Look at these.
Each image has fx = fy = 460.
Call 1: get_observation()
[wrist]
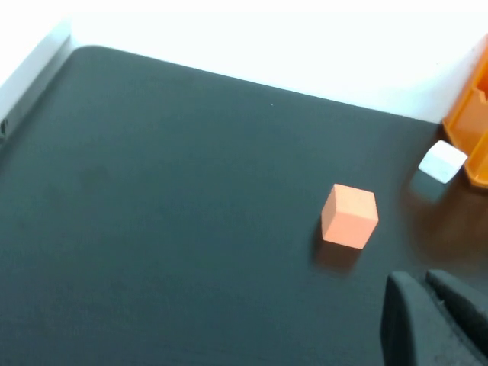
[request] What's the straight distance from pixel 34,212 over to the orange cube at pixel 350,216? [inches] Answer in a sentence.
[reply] The estimated distance from the orange cube at pixel 350,216 to pixel 34,212 is 9.9 inches.
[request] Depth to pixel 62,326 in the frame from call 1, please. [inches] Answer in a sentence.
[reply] The photo places pixel 62,326 in the frame from call 1 at a depth of 11.5 inches.
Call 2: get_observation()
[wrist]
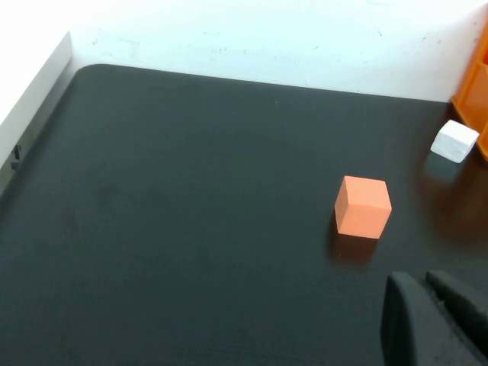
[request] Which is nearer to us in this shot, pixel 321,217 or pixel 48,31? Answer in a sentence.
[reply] Of pixel 321,217 and pixel 48,31, the lower depth value goes to pixel 321,217.
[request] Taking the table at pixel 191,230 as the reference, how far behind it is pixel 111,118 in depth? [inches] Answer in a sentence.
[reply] The depth of pixel 111,118 exceeds that of the table at pixel 191,230 by 4.6 inches.
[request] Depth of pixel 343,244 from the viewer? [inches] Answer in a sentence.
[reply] In camera coordinates, pixel 343,244 has a depth of 15.6 inches.
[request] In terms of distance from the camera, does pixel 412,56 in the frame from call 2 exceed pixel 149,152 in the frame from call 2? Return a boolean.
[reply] true
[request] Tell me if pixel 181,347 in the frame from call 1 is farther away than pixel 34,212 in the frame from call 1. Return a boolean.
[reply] false
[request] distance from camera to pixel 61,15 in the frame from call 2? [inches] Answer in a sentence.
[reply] Pixel 61,15 in the frame from call 2 is at a depth of 22.4 inches.
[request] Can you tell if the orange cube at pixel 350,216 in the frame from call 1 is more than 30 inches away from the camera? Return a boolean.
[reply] false
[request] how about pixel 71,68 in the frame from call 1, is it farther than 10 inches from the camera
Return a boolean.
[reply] true
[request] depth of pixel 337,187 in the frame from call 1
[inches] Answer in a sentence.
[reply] The estimated depth of pixel 337,187 in the frame from call 1 from the camera is 16.1 inches.
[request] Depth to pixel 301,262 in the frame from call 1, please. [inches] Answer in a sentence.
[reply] Pixel 301,262 in the frame from call 1 has a depth from the camera of 15.0 inches.
